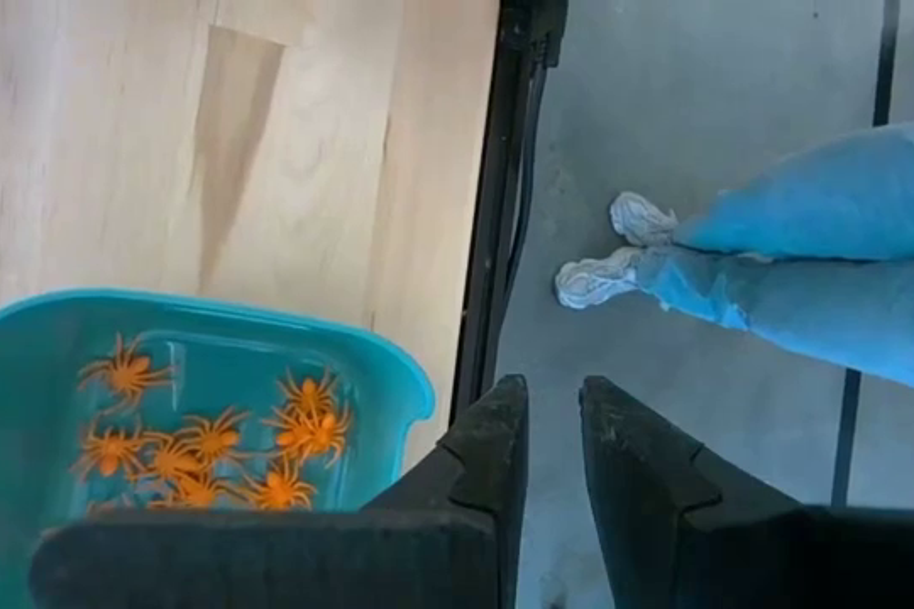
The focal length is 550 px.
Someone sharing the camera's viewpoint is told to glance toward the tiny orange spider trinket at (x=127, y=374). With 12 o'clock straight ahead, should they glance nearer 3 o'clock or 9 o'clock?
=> 9 o'clock
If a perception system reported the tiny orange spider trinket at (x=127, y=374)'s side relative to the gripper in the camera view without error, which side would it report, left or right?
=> Left
